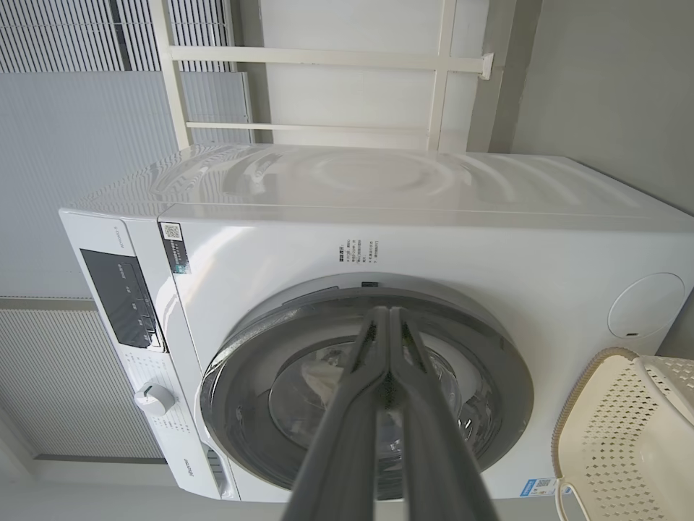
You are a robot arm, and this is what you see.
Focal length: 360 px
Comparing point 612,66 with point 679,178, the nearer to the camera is point 679,178.
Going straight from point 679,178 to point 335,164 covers 19.7in.
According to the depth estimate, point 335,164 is 22.8in from the camera.
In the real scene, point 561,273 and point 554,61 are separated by 26.0in, point to point.
